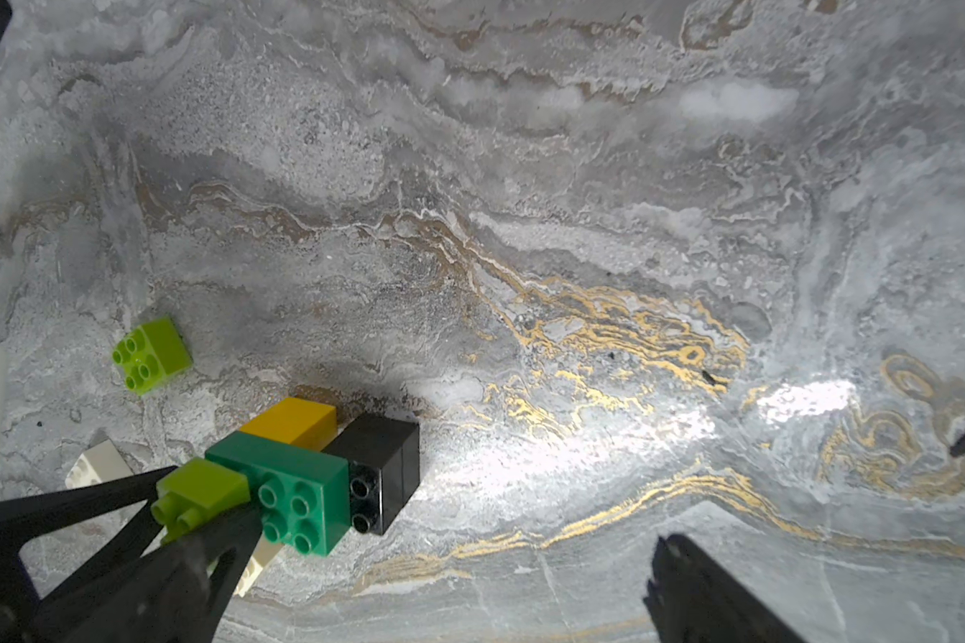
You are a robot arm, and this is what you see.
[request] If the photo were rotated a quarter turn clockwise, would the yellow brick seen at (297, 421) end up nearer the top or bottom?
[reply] top
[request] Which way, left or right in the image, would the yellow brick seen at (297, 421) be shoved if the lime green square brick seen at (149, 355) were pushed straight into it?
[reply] right
